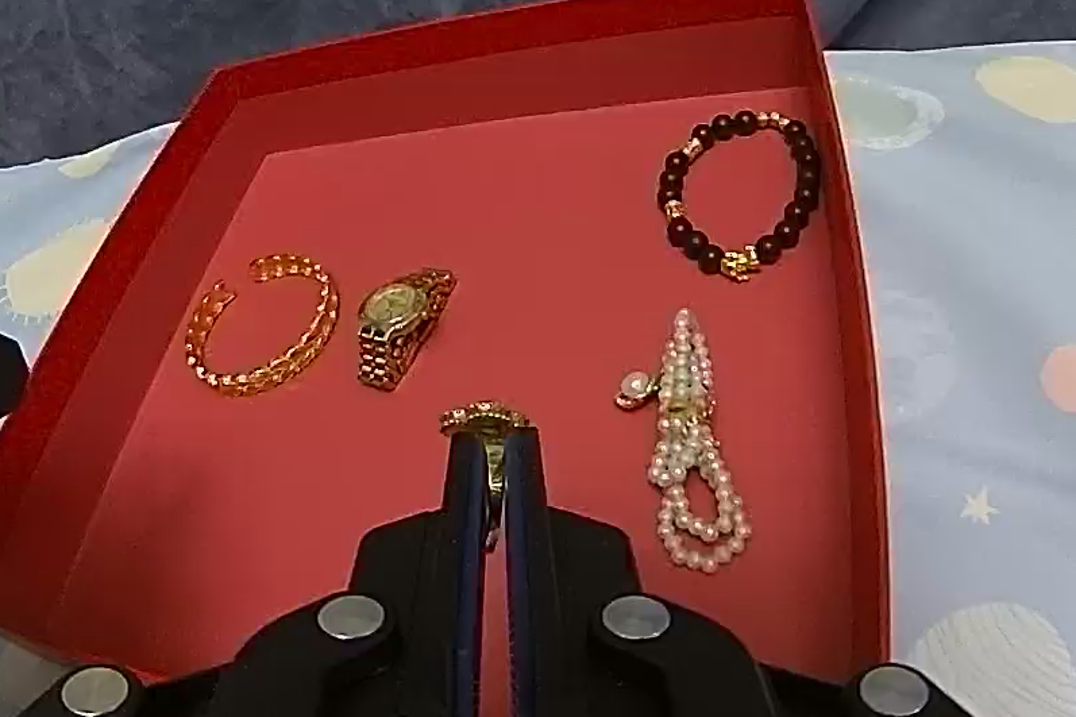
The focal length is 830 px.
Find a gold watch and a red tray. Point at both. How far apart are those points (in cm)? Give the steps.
Gold watch: at (398, 315), depth ~ 25.1 cm
Red tray: at (143, 516), depth ~ 24.2 cm
Difference in the image plane ~ 10.8 cm
Depth difference = 25.1 - 24.2 = 0.9 cm
Total distance = sqrt(difference in the image plane**2 + depth difference**2) = sqrt(10.8**2 + 0.9**2) = 10.8 cm
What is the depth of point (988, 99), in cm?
26.1
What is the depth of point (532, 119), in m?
0.320
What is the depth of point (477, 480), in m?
0.109
